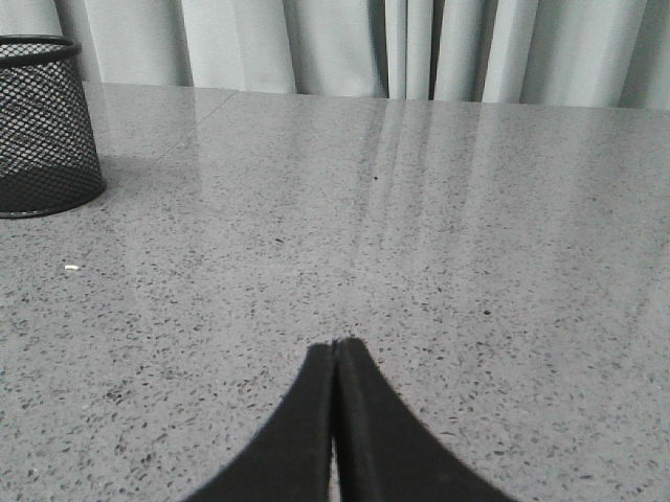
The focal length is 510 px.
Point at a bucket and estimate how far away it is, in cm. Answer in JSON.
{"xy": [42, 126], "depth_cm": 30.8}
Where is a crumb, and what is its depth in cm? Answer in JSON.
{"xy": [71, 267], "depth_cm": 27.8}
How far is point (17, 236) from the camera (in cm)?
30.4
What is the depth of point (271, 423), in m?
0.080
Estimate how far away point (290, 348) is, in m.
0.226
